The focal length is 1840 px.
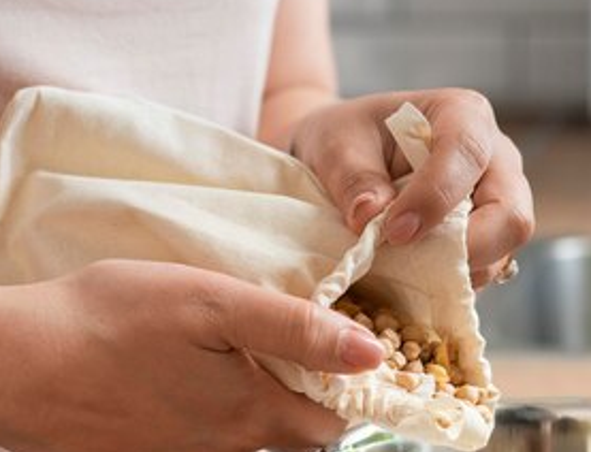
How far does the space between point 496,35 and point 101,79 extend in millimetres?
1406

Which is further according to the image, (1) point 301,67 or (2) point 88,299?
(1) point 301,67

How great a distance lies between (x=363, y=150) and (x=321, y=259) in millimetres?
79

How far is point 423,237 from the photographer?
2.18 feet

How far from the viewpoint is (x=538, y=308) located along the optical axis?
1.52 m

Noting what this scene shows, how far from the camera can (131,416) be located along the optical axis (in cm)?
62

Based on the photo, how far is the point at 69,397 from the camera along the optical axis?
61cm

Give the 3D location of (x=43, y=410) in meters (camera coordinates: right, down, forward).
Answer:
(-0.08, 0.06, 0.62)

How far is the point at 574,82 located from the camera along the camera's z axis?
216 centimetres

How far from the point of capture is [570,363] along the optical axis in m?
1.16

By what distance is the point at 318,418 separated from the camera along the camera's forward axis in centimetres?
62

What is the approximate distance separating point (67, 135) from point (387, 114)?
14 cm

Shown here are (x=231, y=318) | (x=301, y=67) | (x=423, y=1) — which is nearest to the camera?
(x=231, y=318)

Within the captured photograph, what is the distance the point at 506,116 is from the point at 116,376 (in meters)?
1.60

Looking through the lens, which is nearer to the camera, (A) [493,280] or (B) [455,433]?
(B) [455,433]

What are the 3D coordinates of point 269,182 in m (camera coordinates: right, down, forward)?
(-0.01, -0.02, 0.72)

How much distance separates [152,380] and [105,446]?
1.4 inches

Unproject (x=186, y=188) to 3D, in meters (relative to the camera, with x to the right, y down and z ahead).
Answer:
(-0.04, -0.01, 0.70)

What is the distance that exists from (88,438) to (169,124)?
0.15 metres

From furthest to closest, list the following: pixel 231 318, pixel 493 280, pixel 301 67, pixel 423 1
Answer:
pixel 423 1 → pixel 301 67 → pixel 493 280 → pixel 231 318

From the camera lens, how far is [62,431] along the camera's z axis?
63cm

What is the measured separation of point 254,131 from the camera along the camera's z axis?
2.95 ft

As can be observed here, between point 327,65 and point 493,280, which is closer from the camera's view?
point 493,280
